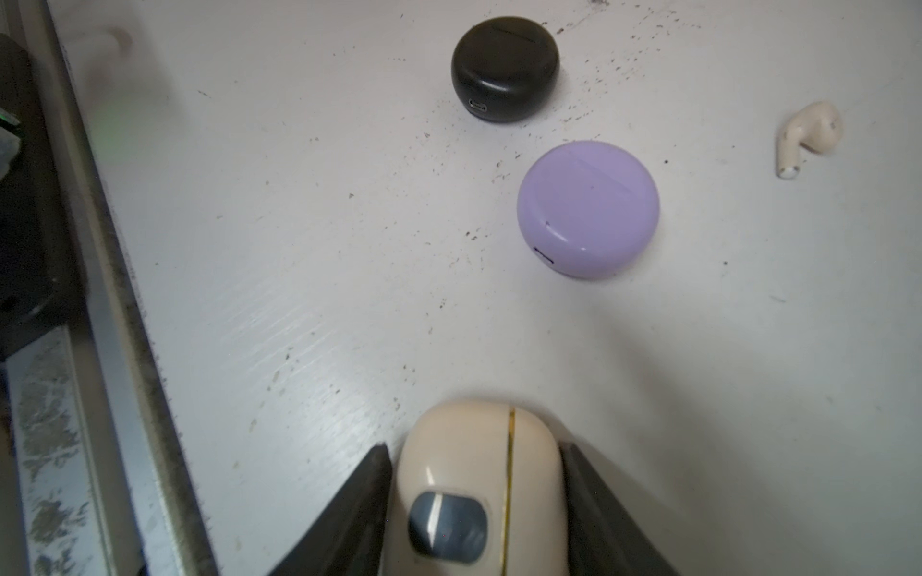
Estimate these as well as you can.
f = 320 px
In screen terms, is the round black case at pixel (507, 58) up or down from the round lilac case at pixel (587, 193)? Return JSON.
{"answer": "up"}
Does the round lilac case at pixel (587, 193) measure less than 10cm in width? Return JSON.
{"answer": true}
